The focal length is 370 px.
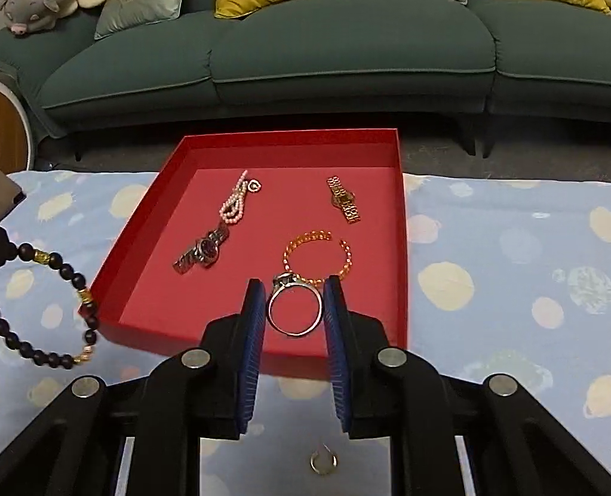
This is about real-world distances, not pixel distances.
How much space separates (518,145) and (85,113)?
136.4cm

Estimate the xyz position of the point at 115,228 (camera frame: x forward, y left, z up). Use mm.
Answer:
(377, 214, 17)

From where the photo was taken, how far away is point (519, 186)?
13.12 inches

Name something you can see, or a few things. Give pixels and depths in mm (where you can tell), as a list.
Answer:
- silver ring (295,310)
- silver watch (203,253): 318 mm
- tray (197,334)
- blue planet-print cloth (561,283): 257 mm
- gold hoop earring (324,462)
- gold bead bracelet (316,256)

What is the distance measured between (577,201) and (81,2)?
1646 mm

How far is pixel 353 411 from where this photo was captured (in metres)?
0.074

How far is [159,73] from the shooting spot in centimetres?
84.5

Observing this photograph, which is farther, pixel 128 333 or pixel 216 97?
pixel 216 97

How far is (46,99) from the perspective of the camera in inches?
37.65

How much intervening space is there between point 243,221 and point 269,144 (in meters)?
0.090

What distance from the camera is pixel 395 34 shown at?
72.1cm

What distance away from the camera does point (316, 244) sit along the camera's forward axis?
32.9 centimetres

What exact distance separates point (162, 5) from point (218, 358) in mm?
1329

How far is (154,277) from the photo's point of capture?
1.062 ft

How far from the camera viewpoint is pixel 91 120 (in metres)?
1.023

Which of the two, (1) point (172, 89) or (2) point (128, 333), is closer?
(2) point (128, 333)

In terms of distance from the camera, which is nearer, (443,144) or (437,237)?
(437,237)

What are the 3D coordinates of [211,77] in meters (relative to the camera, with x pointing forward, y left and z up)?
(0.832, 0.237, 0.425)
